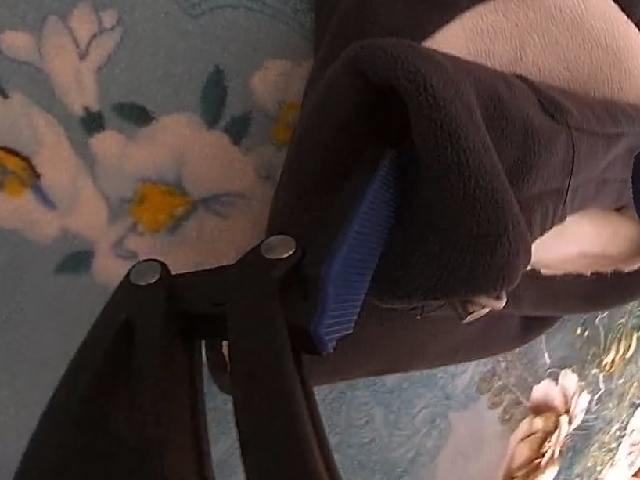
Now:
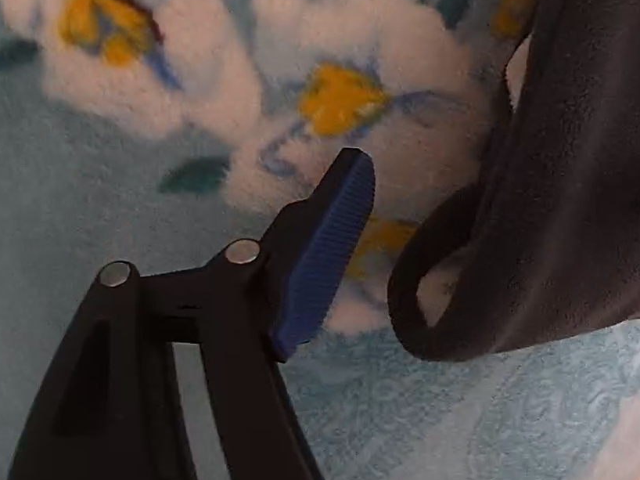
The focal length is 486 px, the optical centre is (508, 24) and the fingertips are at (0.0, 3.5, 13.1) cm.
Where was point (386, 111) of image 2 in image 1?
[193, 211]
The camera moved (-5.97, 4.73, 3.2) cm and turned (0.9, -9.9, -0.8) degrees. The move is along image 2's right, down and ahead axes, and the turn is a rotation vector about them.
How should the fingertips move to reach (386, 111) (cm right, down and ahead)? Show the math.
Match in image 1: (193, 211)
Lens distortion: too large to triangulate
Depth by eye ≈ 13.0 cm
Right of the camera ≈ -3.4 cm
Down from the camera ≈ 2.4 cm
From the fingertips = (right, down, depth) - fingertips = (-3.4, 2.4, 13.0) - (0.0, 3.5, 13.1) = (-3.4, -1.1, -0.1) cm
Between the fingers? maybe
